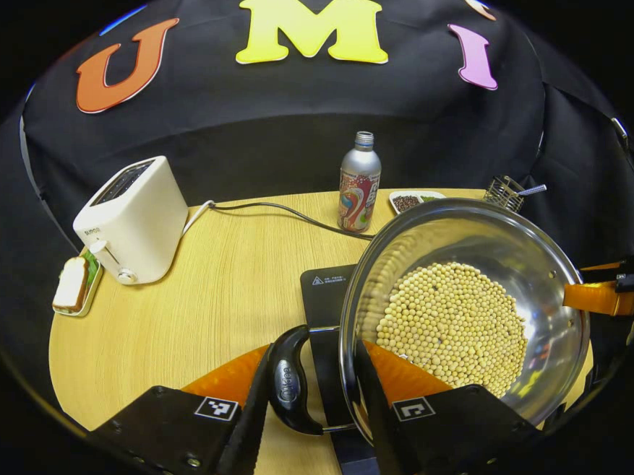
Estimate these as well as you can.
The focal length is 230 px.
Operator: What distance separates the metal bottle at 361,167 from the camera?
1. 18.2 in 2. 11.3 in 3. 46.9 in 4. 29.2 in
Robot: 2. 11.3 in
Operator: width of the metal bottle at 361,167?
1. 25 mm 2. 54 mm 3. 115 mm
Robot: 2. 54 mm
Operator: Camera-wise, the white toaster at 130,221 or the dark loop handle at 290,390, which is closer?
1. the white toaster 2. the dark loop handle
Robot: 2. the dark loop handle
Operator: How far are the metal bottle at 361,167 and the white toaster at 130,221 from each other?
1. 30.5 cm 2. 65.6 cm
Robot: 1. 30.5 cm
